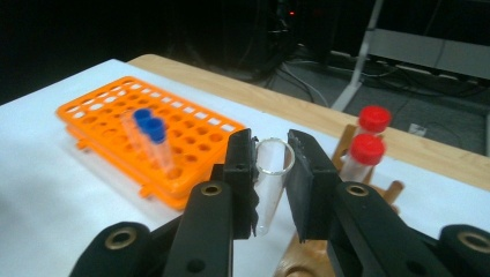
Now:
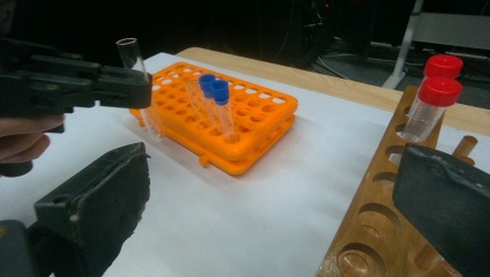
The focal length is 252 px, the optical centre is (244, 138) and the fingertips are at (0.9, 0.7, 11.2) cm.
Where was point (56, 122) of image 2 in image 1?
out of view
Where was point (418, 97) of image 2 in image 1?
[351, 150]
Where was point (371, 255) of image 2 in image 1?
out of view
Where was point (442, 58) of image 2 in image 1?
[372, 110]
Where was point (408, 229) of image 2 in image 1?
out of view
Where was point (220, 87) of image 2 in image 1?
[155, 126]
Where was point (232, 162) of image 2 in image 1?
[175, 197]
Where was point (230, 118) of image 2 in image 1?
[169, 154]
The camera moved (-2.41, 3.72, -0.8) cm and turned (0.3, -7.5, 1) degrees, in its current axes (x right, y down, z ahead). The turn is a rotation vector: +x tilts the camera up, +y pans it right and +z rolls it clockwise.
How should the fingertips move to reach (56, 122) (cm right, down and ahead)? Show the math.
Match in image 1: out of view, so can't triangulate
Depth by eye: about 18.7 cm
Right of the camera: about -14.1 cm
Down from the camera: about -1.1 cm
From the fingertips = (right, down, depth) - fingertips = (-14.1, -1.1, 18.7) - (0.9, 0.7, 11.2) = (-15.0, -1.8, 7.5) cm
Between the fingers? no
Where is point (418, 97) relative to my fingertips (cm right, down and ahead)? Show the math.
Match in image 1: (351, 150)
Lens distortion: small
Without the rotation = (351, 150) rotated by (-0.3, 7.5, -1) degrees = (393, 150)
Parallax in y = 150 - 97 = 53 px
Pixels from centre = 150 - 138 = 12 px
Depth = (focal length * move down - pixels from centre * move ahead) / parallax = (252 * 3.72 - 12 * (-0.8)) / 53 = (937.44 - (-9.6)) / 53 = 947.04 / 53 = 17.9 cm
Right of the camera = (x - centre x) * depth / focal length = (418 - 244) * 17.9 / 252 = 12.4 cm
Down from the camera = (y - centre y) * depth / focal length = (97 - 138) * 17.9 / 252 = -2.9 cm
From the fingertips = (right, down, depth) - fingertips = (12.4, -2.9, 17.9) - (0.9, 0.7, 11.2) = (11.5, -3.6, 6.7) cm
Between the fingers? no
